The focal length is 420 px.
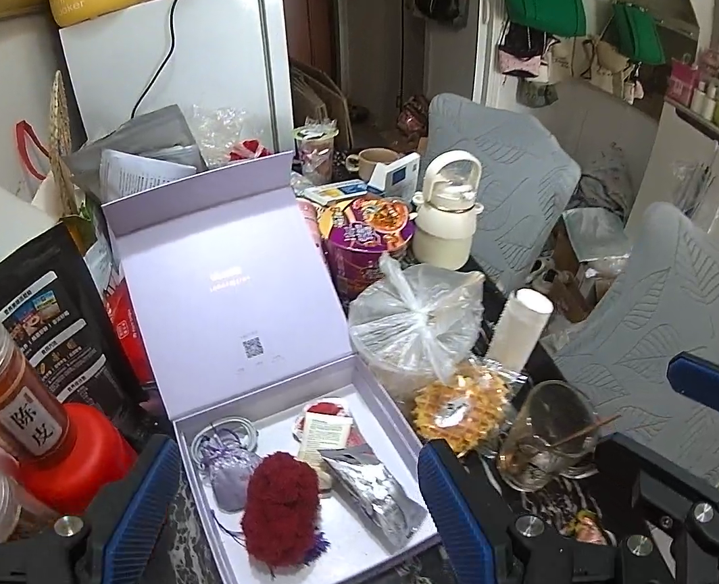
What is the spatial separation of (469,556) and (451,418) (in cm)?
36.9

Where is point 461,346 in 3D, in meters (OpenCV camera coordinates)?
(0.112, 0.057, 0.444)

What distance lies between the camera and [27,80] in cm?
57.7

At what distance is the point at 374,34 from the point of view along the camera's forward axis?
9.565 ft

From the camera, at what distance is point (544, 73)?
162.5 cm

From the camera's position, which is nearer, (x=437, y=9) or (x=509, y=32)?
(x=509, y=32)

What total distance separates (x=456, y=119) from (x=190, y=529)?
2.981ft

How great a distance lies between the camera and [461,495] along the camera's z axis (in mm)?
88

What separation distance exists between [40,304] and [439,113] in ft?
2.853

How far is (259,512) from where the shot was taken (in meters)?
0.330

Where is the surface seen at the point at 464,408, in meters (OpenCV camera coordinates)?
(0.118, 0.124, 0.432)

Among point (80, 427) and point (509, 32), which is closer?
point (80, 427)

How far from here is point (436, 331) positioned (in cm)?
44.6

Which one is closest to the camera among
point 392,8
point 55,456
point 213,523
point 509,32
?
point 55,456

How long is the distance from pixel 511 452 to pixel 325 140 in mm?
653

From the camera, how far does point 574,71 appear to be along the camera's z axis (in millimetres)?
1834

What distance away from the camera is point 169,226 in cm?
44.0

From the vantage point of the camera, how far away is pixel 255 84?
0.877 m

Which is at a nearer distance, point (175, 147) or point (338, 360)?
point (338, 360)

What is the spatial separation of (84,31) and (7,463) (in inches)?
34.18

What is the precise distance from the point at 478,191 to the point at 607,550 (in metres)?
0.823

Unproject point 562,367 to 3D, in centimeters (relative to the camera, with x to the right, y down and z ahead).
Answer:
(39.9, 13.5, 73.0)

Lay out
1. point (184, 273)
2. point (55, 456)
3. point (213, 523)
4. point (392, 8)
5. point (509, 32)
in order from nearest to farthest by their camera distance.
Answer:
point (55, 456)
point (213, 523)
point (184, 273)
point (509, 32)
point (392, 8)
